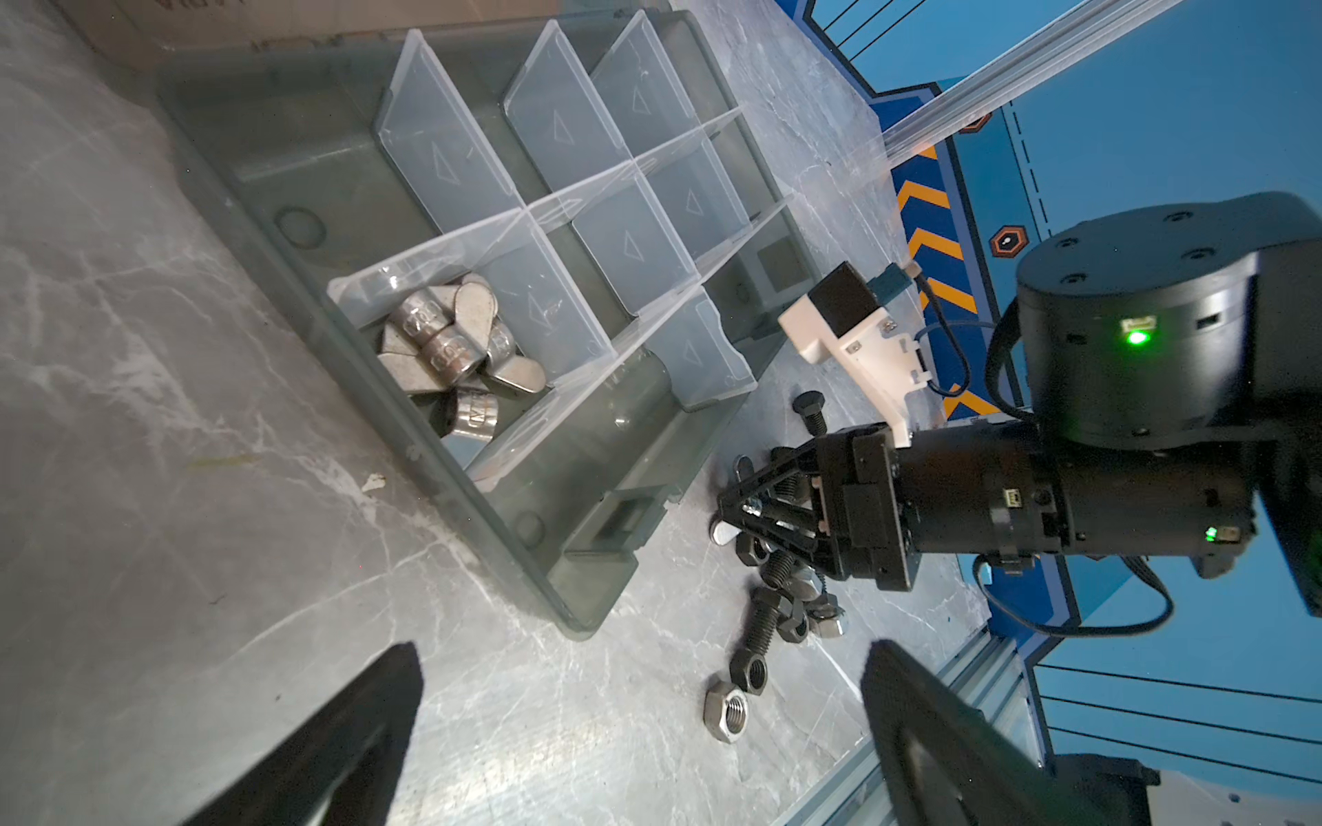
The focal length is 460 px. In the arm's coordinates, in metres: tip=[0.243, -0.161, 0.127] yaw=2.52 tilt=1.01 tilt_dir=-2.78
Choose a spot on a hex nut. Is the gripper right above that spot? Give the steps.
Hex nut: pixel (727, 701)
Going straight down, the gripper lands at: (438, 625)
Gap right in the image ≈ 0.154 m
Gap up in the image ≈ -0.046 m
Image right, in the arm's axes = (cos(yaw), sin(yaw)) = (cos(2.52), sin(2.52)) = (-0.813, 0.582)
Image up, in the arm's axes = (-sin(yaw), cos(yaw)) = (-0.582, -0.813)
Move = gap right × image right + gap up × image up = 0.154 × (-0.813, 0.582) + (-0.046) × (-0.582, -0.813) = (-0.098, 0.127) m
Goal = tip + move = (0.243, -0.161) + (-0.098, 0.127) = (0.145, -0.034) m
Distance to move = √((-0.098)² + 0.127²) = 0.160 m
Lined up (within 0.02 m)? 0.160 ≥ 0.02, so no
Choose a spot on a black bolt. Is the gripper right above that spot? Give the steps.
Black bolt: pixel (810, 400)
Going straight down, the gripper lands at: (438, 625)
Gap right in the image ≈ 0.267 m
Gap up in the image ≈ 0.139 m
Image right, in the arm's axes = (cos(yaw), sin(yaw)) = (cos(2.52), sin(2.52)) = (-0.813, 0.582)
Image up, in the arm's axes = (-sin(yaw), cos(yaw)) = (-0.582, -0.813)
Move = gap right × image right + gap up × image up = 0.267 × (-0.813, 0.582) + 0.139 × (-0.582, -0.813) = (-0.298, 0.042) m
Goal = tip + move = (0.243, -0.161) + (-0.298, 0.042) = (-0.055, -0.119) m
Distance to move = √((-0.298)² + 0.042²) = 0.301 m
Lined up (within 0.02 m)? 0.301 ≥ 0.02, so no
